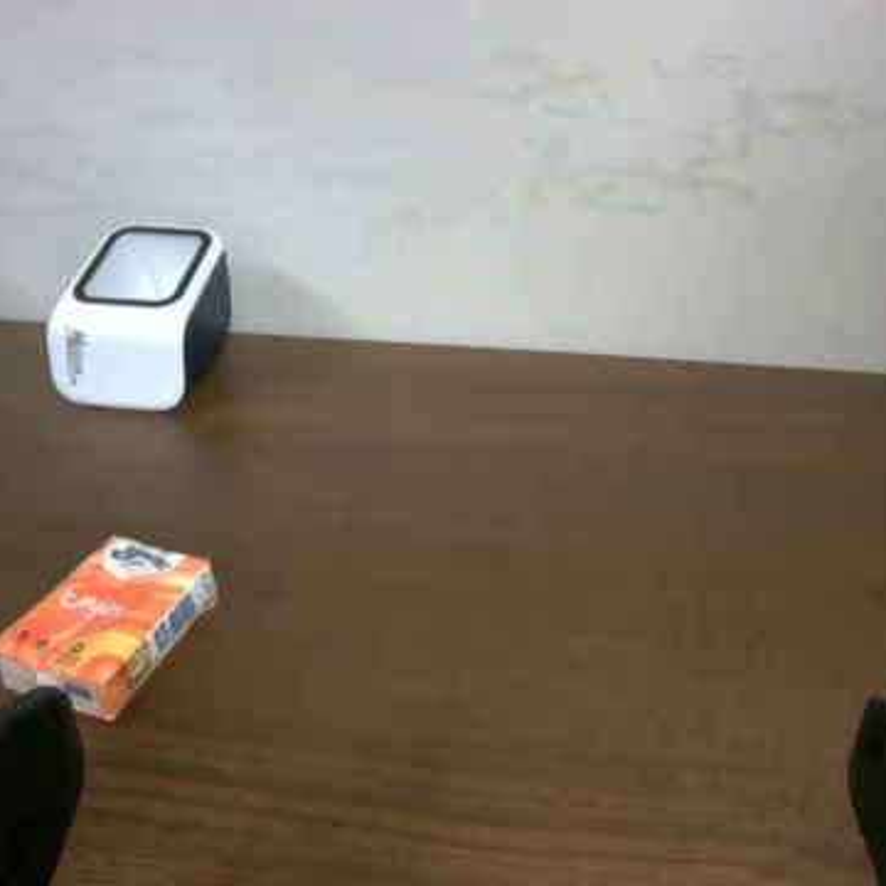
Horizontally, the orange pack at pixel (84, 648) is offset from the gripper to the left.
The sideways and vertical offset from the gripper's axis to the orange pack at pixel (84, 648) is 0.141 metres to the left and 0.121 metres down.
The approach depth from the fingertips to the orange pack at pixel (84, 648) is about 0.163 metres.
